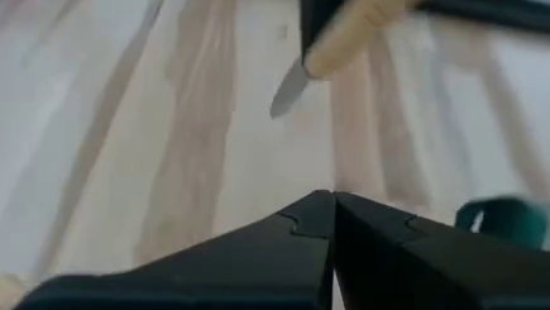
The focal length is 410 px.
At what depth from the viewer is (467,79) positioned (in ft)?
1.441

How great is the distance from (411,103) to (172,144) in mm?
232

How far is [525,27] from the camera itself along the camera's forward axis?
517 mm

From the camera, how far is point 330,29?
0.692 ft

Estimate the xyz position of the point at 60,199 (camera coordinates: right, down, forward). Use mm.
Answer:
(-142, 29, 281)

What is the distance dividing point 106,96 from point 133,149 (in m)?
0.059

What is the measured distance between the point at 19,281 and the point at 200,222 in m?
0.106

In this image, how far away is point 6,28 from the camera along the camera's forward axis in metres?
0.366

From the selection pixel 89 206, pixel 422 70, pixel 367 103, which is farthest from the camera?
pixel 422 70

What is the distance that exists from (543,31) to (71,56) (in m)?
0.561

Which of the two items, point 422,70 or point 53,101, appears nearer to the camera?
point 53,101

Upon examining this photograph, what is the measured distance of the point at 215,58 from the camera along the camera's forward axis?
15.32 inches

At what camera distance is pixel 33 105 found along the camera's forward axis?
12.68 inches

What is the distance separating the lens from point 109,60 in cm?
36.4

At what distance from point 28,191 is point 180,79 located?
0.485ft

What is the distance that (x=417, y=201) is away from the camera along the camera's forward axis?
1.077ft

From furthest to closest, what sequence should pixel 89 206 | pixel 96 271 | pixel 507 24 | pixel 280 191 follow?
pixel 507 24 → pixel 280 191 → pixel 89 206 → pixel 96 271

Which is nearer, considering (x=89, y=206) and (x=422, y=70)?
(x=89, y=206)

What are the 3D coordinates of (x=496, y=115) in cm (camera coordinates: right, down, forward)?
(22.8, -4.0, 41.1)

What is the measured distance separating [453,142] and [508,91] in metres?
0.124

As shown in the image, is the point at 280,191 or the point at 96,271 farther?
the point at 280,191

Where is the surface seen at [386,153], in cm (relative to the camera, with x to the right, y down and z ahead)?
(9.7, -0.1, 35.4)

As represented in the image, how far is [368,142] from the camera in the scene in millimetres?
359
